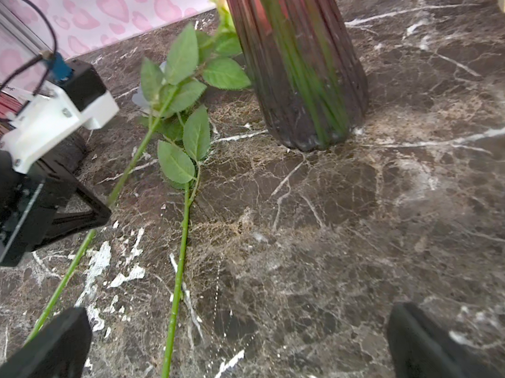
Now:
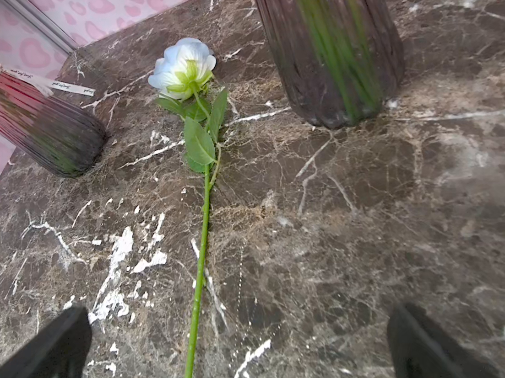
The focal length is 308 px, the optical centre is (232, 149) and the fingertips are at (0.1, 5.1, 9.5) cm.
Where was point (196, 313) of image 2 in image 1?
[172, 326]
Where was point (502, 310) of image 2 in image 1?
[448, 317]
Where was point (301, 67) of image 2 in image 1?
[277, 94]
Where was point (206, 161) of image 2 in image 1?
[185, 178]
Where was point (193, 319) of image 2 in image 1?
[169, 332]
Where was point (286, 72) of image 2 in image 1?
[264, 97]
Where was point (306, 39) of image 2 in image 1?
[282, 69]
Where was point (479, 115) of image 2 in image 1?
[431, 144]
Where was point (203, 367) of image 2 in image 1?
out of view
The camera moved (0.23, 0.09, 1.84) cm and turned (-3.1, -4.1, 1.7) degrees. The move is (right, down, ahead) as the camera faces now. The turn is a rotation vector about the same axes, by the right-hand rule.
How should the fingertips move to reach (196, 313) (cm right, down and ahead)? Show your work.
Match in image 1: (172, 326)
Lens distortion: small
With the camera's turn undone = (172, 326) rotated by (3.1, 4.1, -1.7) degrees = (201, 304)
Parallax in y = 304 - 313 = -9 px, too small to triangulate
Depth by eye ≈ 26.5 cm
Right of the camera ≈ -3.2 cm
Down from the camera ≈ 13.2 cm
Offset = (right, down, depth) - fingertips = (-3.2, 13.2, 26.5) - (0.1, 5.1, 9.5) = (-3.3, 8.1, 17.0) cm
Between the fingers? no
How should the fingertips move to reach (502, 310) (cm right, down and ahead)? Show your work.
Match in image 1: (448, 317)
Lens distortion: small
With the camera's turn undone = (448, 317) rotated by (3.1, 4.1, -1.7) degrees = (481, 298)
Parallax in x = 481 - 502 = -21 px
Pixels from centre = 481 - 232 = 249 px
Depth = (focal length · move right - pixels from centre · move ahead) / parallax = (308 · 0.23 - 249 · 1.84) / (-21) = (70.84 - 458.16) / (-21) = -387.32 / (-21) = 18.4 cm
Right of the camera ≈ 16.2 cm
Down from the camera ≈ 9.0 cm
Offset = (right, down, depth) - fingertips = (16.2, 9.0, 18.4) - (0.1, 5.1, 9.5) = (16.1, 3.9, 8.9) cm
Between the fingers? no
